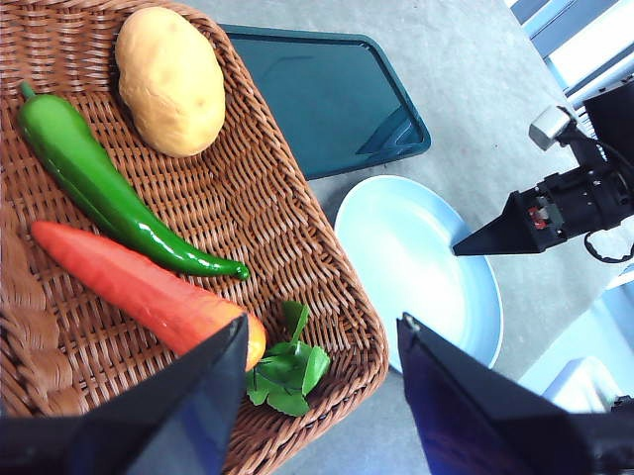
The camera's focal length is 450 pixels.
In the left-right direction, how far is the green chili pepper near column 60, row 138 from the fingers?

Left 5.9 inches.

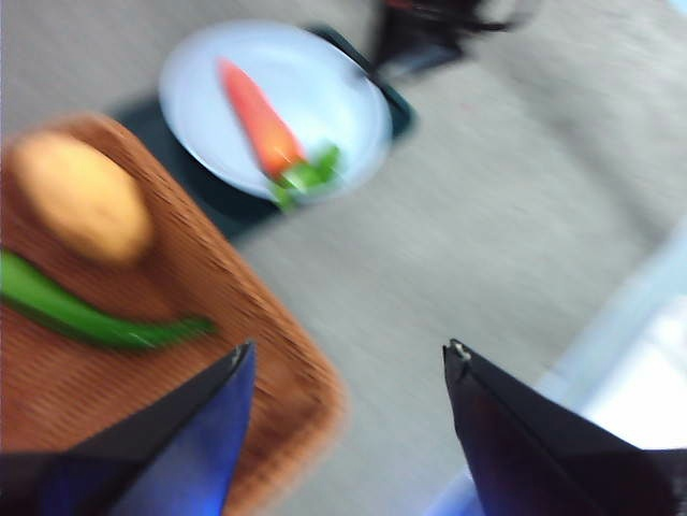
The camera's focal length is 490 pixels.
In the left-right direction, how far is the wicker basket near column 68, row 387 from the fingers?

Left 7.7 inches.

